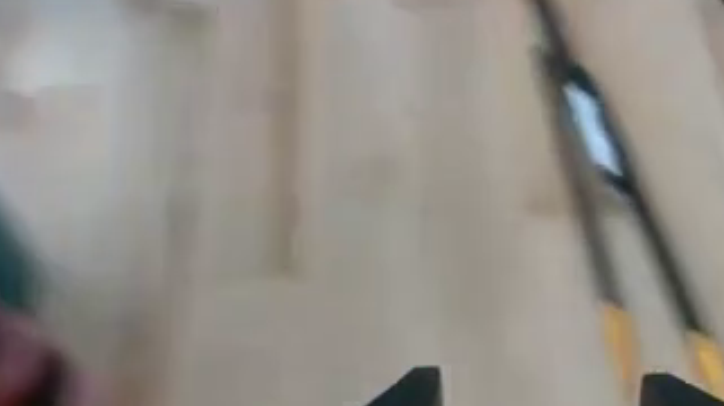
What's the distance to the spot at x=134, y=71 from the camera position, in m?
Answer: 0.35 m
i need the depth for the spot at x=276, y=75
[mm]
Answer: 337 mm
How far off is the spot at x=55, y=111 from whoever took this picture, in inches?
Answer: 14 in
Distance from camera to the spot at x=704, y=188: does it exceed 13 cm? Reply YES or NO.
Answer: YES
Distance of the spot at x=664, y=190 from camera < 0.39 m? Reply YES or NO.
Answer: YES
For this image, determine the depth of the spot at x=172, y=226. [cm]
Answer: 30 cm
